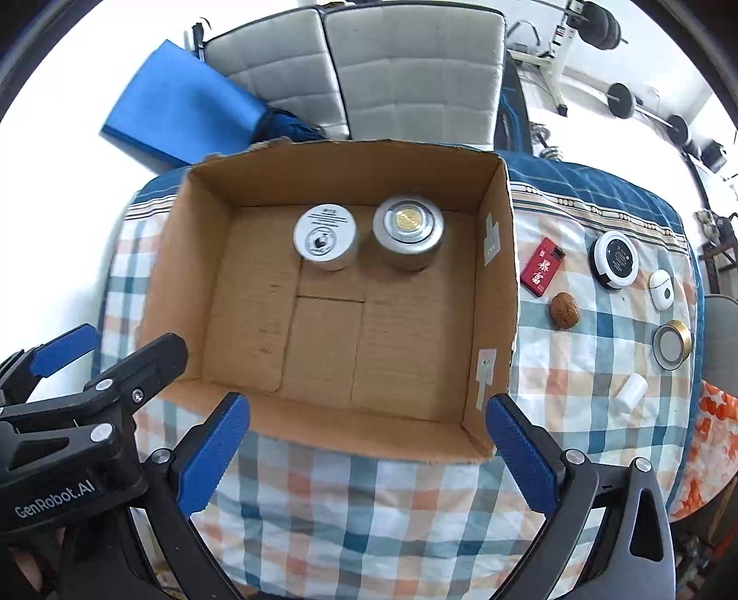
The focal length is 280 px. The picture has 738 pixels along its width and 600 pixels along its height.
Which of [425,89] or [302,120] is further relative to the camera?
[302,120]

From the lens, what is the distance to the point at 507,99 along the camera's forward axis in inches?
35.80

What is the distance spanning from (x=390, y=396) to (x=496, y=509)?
0.185m

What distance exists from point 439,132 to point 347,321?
606 millimetres

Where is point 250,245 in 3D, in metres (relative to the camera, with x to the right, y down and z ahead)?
(-0.145, -0.086, 0.322)

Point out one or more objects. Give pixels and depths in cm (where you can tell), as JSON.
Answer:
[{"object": "open cardboard box", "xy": [498, 259], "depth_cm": 21.1}, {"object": "small white cylinder", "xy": [630, 393]}, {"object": "silver puck light", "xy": [408, 231], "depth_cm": 23.9}, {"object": "gold-rimmed lid", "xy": [672, 344]}, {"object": "white earbud case", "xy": [661, 289]}, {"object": "white jar", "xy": [326, 236], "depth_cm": 27.2}]

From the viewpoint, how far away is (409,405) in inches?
10.54

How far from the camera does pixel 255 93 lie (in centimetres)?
58.5

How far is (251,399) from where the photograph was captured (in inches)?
10.32

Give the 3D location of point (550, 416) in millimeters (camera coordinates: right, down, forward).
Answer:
(197, 110, 245)

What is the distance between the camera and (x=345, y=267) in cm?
30.2

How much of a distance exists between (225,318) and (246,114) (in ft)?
2.102

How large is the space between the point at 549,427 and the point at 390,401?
18.0 cm

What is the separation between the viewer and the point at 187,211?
0.827 ft

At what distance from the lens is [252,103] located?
1.918 ft

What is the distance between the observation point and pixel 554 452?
0.211 feet

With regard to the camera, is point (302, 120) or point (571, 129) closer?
point (302, 120)

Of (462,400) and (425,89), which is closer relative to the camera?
(462,400)
